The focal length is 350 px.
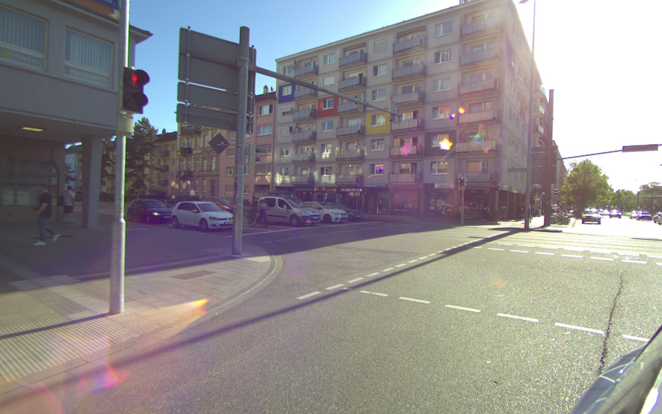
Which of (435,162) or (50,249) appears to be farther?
(435,162)

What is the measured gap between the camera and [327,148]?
150 feet

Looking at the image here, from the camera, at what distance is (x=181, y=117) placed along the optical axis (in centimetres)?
937

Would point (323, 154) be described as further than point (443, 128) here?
Yes

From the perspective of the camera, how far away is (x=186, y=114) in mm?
9385

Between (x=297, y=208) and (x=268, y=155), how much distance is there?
32.6 meters

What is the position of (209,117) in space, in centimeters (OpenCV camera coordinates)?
(-341, -242, 979)

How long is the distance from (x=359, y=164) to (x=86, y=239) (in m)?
33.7

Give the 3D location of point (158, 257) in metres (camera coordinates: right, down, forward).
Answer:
(-4.36, 1.24, 8.88)

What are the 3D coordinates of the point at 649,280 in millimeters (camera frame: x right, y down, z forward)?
(6320, 1396, 7047)

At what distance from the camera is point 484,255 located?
1003 cm

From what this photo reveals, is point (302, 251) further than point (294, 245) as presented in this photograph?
No

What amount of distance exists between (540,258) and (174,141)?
69.0 metres

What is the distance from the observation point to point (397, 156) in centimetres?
3903

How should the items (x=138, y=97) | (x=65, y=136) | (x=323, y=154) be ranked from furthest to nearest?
(x=323, y=154) → (x=65, y=136) → (x=138, y=97)

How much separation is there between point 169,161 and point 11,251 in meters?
63.9

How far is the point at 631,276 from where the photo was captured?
727 cm

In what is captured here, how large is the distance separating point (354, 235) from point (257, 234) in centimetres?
433

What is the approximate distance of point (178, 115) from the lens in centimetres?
933

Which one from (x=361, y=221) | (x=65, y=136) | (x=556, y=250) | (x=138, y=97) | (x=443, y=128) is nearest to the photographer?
(x=138, y=97)

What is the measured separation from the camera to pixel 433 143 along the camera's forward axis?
37.0 meters

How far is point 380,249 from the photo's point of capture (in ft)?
36.6

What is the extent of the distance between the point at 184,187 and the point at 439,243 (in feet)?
201
